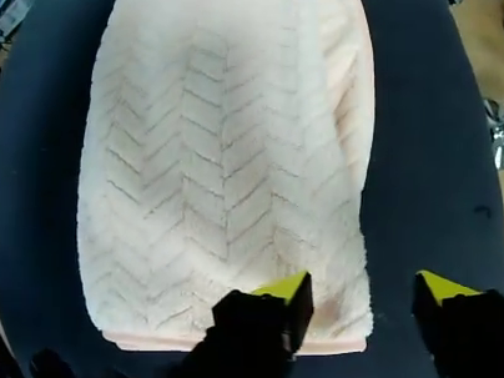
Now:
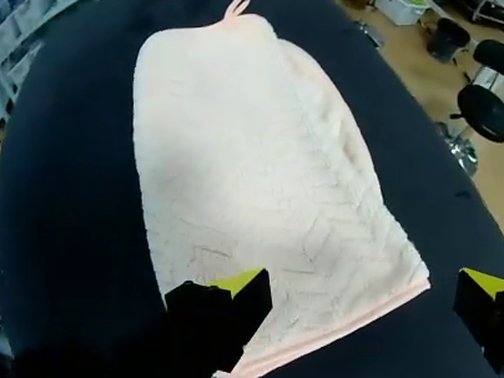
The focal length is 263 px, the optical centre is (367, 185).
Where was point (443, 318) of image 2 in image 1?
[387, 358]
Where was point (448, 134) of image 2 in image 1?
[497, 115]
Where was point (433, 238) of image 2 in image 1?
[418, 259]
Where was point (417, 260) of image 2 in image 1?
[362, 309]
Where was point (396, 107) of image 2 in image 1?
[437, 65]
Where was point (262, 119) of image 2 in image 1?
[247, 34]
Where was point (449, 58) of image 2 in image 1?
out of view
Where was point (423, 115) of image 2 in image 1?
[475, 88]
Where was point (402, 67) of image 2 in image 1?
[472, 32]
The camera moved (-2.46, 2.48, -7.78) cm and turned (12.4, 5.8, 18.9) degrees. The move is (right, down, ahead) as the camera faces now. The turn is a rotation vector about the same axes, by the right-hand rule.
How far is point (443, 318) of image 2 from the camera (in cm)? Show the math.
Match in image 1: (387, 358)
Lens distortion: too large to triangulate
Depth by eye ≈ 21.0 cm
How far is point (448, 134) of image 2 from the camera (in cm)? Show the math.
Match in image 1: (497, 115)
Lens distortion: too large to triangulate
Depth by eye ≈ 128.2 cm
